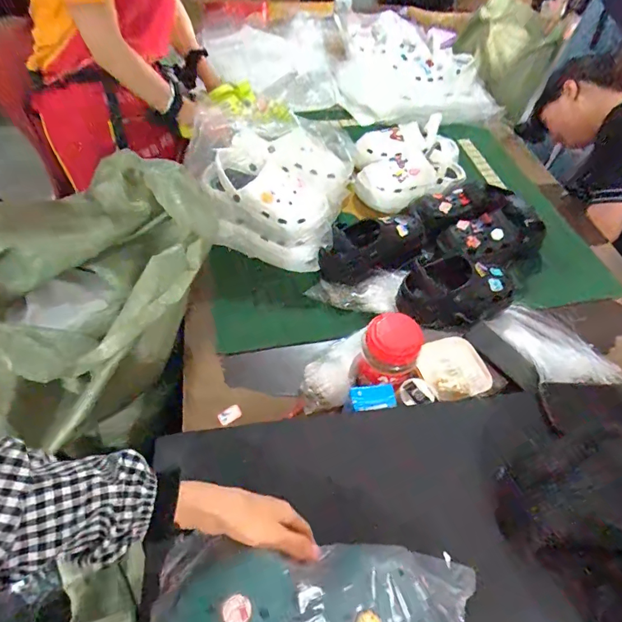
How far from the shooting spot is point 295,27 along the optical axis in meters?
1.420

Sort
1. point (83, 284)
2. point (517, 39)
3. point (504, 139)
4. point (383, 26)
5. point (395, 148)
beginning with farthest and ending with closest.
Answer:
point (517, 39), point (383, 26), point (504, 139), point (395, 148), point (83, 284)

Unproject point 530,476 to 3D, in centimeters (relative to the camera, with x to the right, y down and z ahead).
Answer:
(28.8, 21.7, 56.8)

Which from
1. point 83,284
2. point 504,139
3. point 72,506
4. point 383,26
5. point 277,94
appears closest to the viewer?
point 72,506

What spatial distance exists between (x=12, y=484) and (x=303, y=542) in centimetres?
26.3

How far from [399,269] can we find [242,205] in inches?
12.98

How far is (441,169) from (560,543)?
787 mm

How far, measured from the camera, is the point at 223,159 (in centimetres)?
81.0

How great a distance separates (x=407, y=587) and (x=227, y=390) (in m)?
0.438

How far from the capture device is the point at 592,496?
0.546m

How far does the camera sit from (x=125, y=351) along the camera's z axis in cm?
59.1

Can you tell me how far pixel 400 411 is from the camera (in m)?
0.629

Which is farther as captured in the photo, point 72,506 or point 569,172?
point 569,172

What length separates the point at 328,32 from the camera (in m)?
1.541

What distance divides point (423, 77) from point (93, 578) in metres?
1.468

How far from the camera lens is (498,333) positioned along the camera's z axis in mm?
819

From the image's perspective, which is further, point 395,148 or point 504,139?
point 504,139

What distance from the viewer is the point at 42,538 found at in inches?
13.08

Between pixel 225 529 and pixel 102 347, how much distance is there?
31.2cm

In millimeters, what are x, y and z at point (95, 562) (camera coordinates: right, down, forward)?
(-175, 204, 352)

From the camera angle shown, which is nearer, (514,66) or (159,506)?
(159,506)

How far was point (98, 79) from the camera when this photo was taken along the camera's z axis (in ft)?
2.369

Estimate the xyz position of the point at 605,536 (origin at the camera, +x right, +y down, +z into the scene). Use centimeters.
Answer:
(35.2, 27.0, 51.8)
